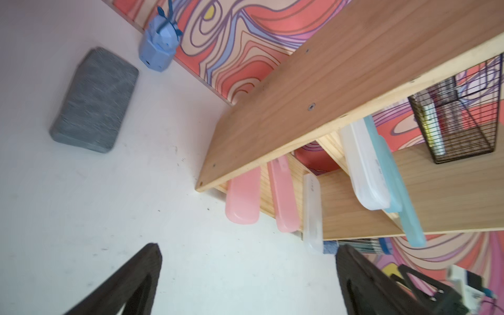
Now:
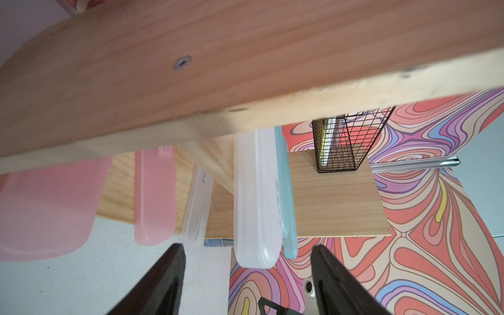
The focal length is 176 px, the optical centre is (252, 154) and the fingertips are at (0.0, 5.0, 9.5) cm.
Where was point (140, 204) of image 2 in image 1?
[277, 202]
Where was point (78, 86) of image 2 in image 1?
[263, 132]
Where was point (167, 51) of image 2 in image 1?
[301, 104]
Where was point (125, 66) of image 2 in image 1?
[282, 117]
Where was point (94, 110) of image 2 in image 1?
[278, 137]
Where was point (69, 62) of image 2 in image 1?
[251, 125]
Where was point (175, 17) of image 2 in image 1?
[298, 87]
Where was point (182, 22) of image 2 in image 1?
[303, 89]
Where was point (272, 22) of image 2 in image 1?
[350, 76]
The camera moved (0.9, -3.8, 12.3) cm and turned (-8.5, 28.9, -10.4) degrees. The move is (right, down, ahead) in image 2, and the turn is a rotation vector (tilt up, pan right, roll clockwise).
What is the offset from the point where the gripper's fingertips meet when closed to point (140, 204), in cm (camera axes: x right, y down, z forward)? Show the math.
In image 1: (277, 202)
Lens distortion: small
Without the rotation = (277, 202) rotated by (8.5, -28.9, 10.4) degrees = (179, 172)
Parallax in x = 179 - 140 = 39 px
Pixels from centre = 179 - 252 = -73 px
Depth = (focal length * move right - pixels from centre * move ahead) / parallax = (176 * 0.9 - (-73) * 12.3) / 39 = (158.4 - (-897.9)) / 39 = 1056.3 / 39 = 27.1 cm
Right of the camera ~ -17.3 cm
Down from the camera ~ 7.2 cm
Offset = (right, down, depth) - fingertips = (-17.3, 7.2, 27.1) - (0.0, 5.0, 9.5) = (-17.3, 2.2, 17.6) cm
Between the fingers? no
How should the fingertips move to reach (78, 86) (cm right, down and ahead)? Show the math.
In image 1: (263, 132)
Lens distortion: small
Without the rotation = (263, 132) rotated by (8.5, -28.9, 10.4) degrees = (175, 95)
Parallax in x = 175 - 78 = 97 px
Pixels from centre = 175 - 252 = -77 px
Depth = (focal length * move right - pixels from centre * move ahead) / parallax = (176 * 0.9 - (-77) * 12.3) / 97 = (158.4 - (-947.1)) / 97 = 1105.5 / 97 = 11.4 cm
Right of the camera ~ -11.3 cm
Down from the camera ~ -4.1 cm
Offset = (right, down, depth) - fingertips = (-11.3, -4.1, 11.4) - (0.0, 5.0, 9.5) = (-11.3, -9.1, 1.9) cm
Between the fingers? no
